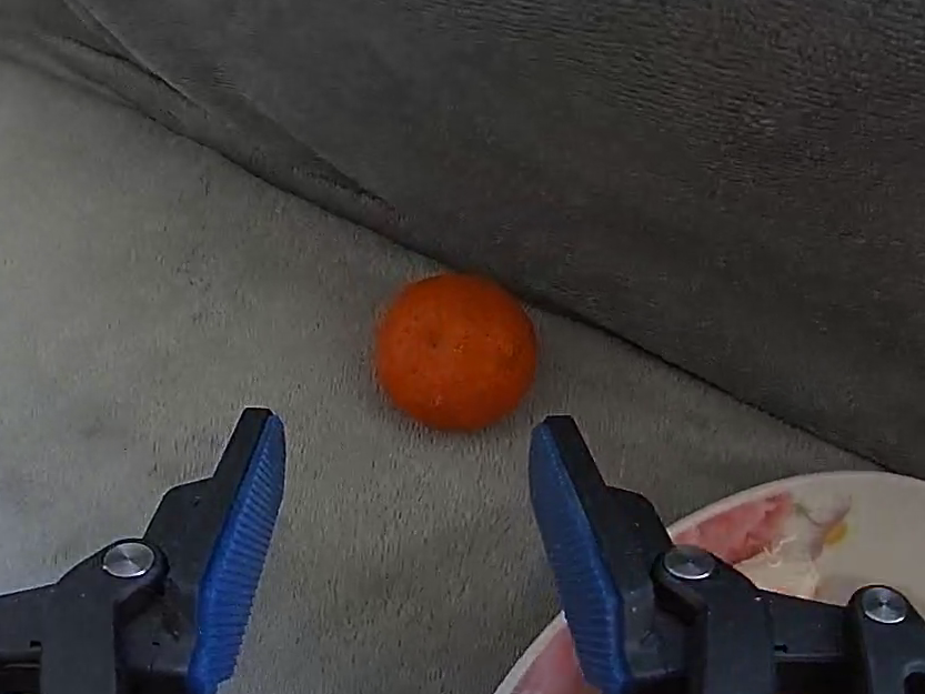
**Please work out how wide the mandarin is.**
4.1 cm

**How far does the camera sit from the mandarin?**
16.1 cm

